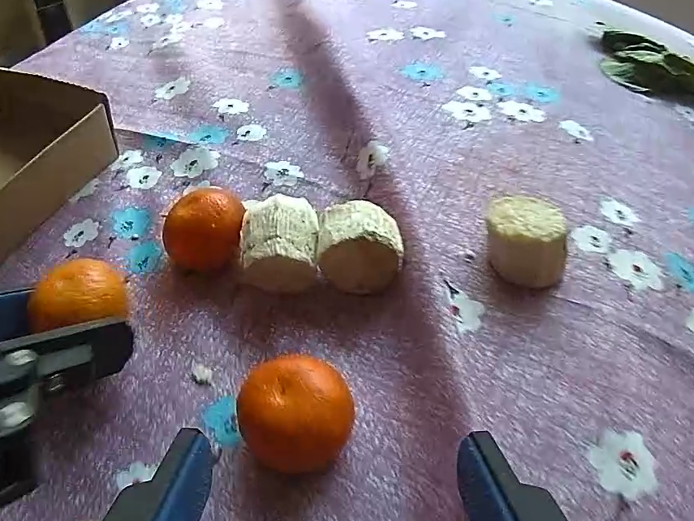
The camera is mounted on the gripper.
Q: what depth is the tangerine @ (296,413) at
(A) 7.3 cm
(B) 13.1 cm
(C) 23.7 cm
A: (B) 13.1 cm
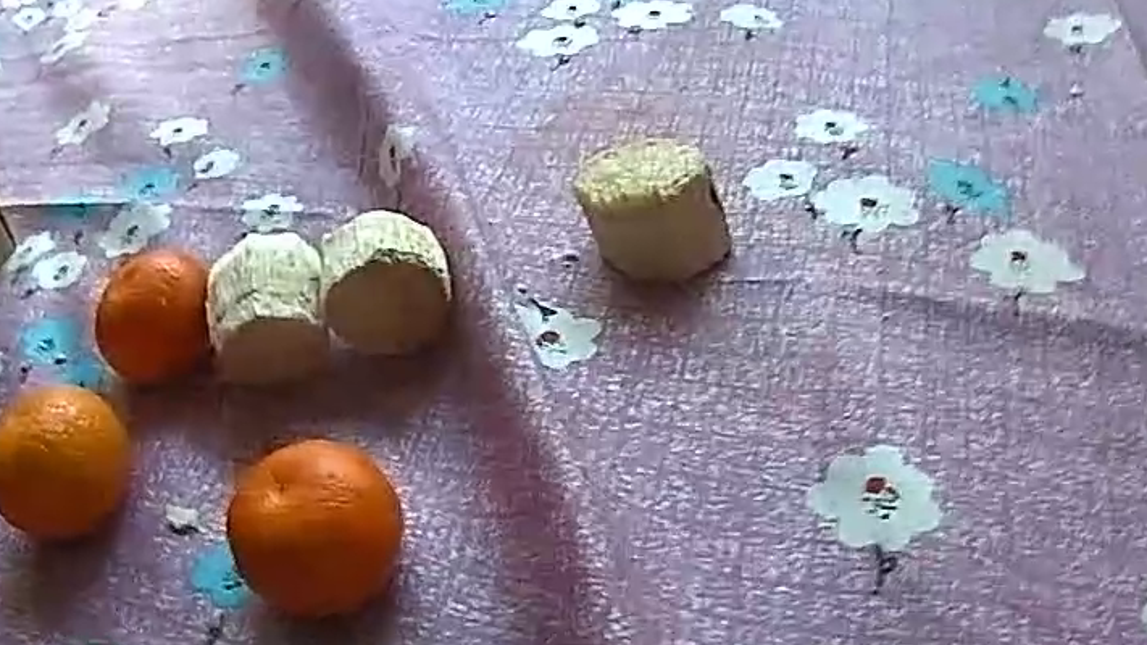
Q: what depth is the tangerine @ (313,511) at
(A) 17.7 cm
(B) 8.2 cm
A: (A) 17.7 cm
